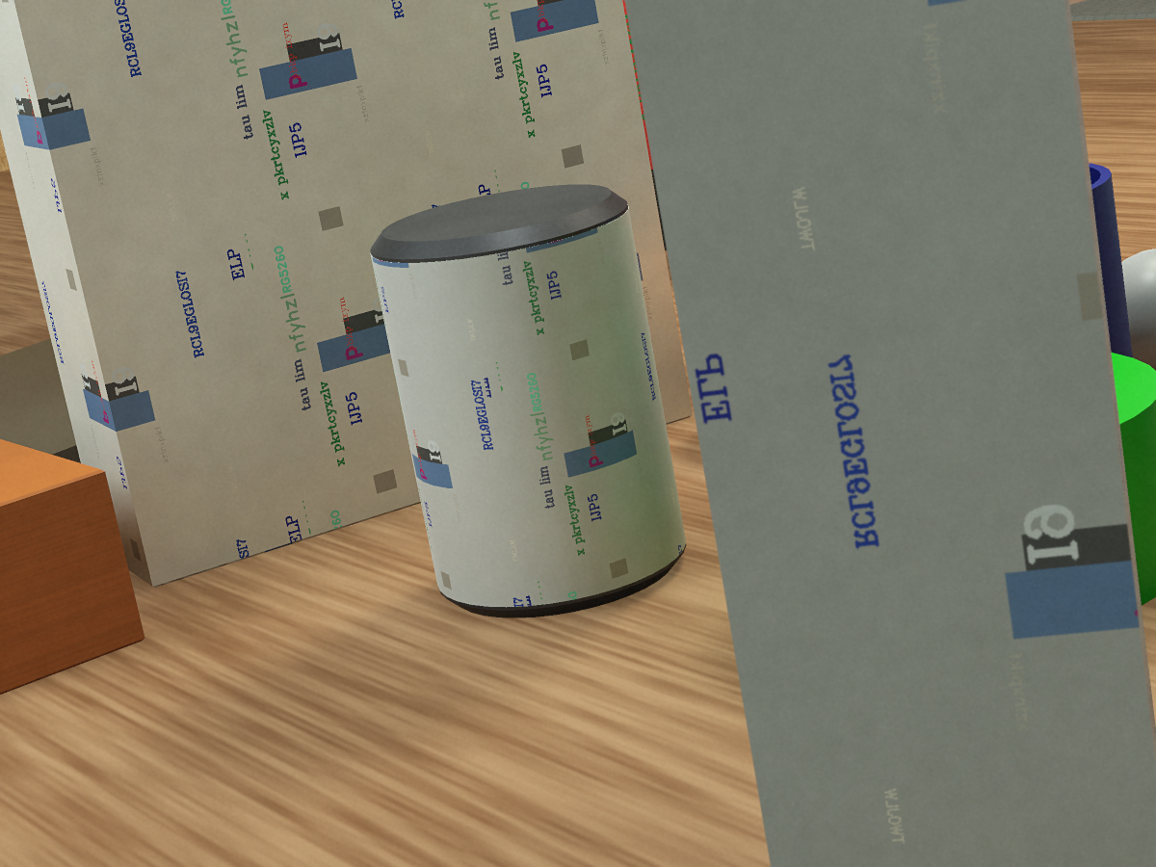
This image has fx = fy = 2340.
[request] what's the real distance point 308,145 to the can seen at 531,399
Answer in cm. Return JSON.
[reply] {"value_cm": 15.8}
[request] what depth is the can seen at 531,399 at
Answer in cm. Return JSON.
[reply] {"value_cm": 63.7}
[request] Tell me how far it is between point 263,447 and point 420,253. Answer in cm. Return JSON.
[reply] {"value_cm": 14.8}
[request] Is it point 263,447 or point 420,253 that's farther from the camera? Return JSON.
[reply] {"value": "point 263,447"}
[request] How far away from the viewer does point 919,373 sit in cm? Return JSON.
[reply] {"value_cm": 30.3}
